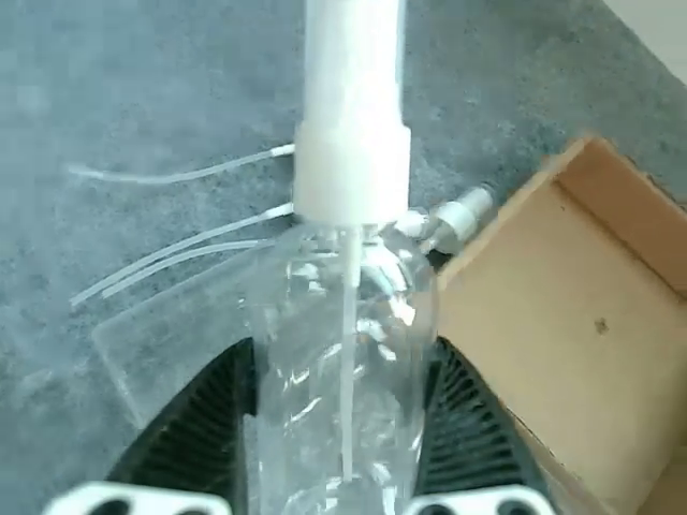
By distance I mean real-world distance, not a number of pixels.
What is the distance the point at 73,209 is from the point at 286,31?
155 millimetres

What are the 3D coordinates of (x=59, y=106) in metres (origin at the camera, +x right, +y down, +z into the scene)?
(-0.140, -0.072, 0.229)

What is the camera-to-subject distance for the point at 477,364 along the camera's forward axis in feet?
0.76

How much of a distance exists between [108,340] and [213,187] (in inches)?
3.27

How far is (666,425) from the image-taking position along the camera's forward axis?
244 mm

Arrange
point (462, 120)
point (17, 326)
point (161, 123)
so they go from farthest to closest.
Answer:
1. point (462, 120)
2. point (161, 123)
3. point (17, 326)

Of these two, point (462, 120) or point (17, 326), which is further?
point (462, 120)

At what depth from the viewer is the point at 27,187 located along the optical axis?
21.1 cm

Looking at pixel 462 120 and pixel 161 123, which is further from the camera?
pixel 462 120

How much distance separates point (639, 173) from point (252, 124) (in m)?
0.20

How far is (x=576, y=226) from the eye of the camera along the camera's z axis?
27.9 cm

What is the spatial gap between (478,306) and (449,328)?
0.069 feet

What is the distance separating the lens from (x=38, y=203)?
21.0 cm

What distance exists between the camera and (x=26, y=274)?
0.20 m

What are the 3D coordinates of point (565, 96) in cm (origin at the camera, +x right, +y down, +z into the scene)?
(13.9, -10.8, 32.3)

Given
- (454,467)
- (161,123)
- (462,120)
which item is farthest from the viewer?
(462,120)

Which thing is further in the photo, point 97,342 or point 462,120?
point 462,120

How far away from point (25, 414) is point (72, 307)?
0.141ft

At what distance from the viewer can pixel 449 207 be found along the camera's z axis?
0.24m

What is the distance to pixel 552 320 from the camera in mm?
251

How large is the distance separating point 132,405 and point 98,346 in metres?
0.03

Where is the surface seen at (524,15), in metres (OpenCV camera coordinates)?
(0.119, -0.172, 0.344)

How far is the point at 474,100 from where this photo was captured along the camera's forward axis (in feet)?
0.98
